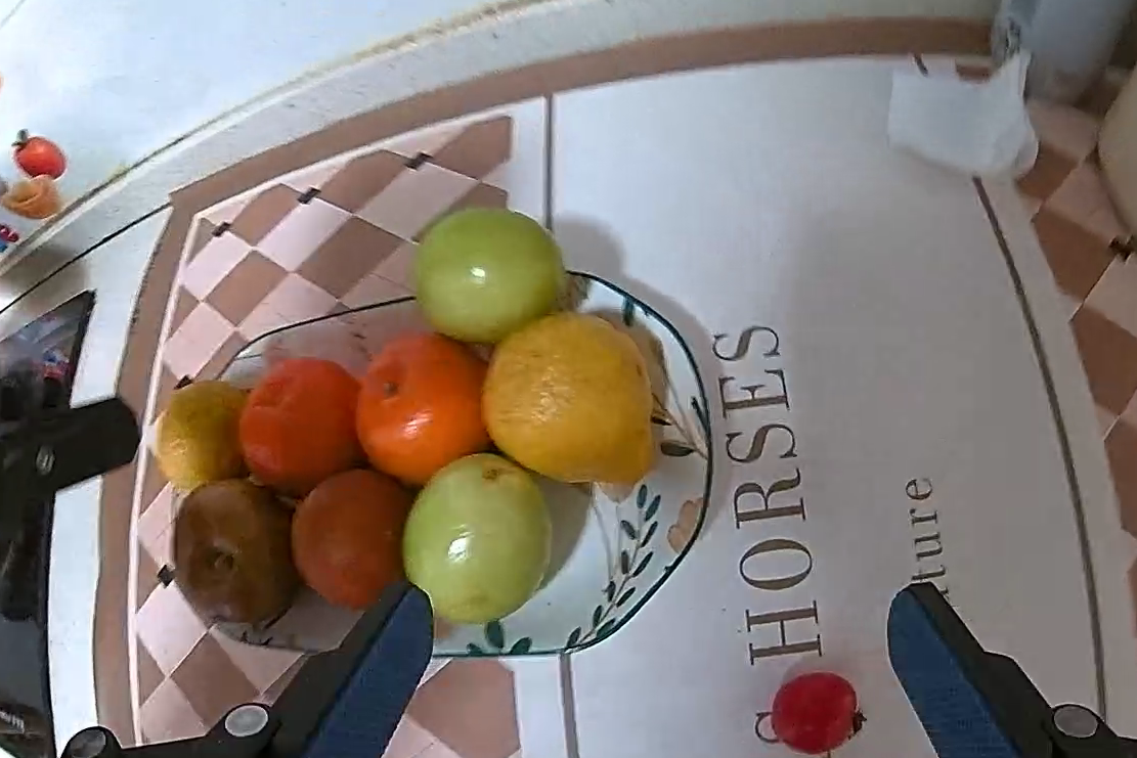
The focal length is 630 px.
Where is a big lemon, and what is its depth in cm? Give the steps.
Location: (569, 396)
Edge pixels: (561, 482), (584, 313)
Span in pixels = √((584 - 561)² + (482 - 313)²) = 171 px
Physical span ≈ 5.9 cm
Distance = focal length × physical span / span in pixels = 630 × 5.9 / 171 = 21.7 cm
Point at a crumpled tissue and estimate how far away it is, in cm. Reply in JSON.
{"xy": [964, 121], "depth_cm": 28.2}
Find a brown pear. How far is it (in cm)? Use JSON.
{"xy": [233, 549], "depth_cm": 20.7}
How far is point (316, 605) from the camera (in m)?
0.248
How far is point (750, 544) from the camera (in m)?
0.245
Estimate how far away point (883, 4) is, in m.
0.318
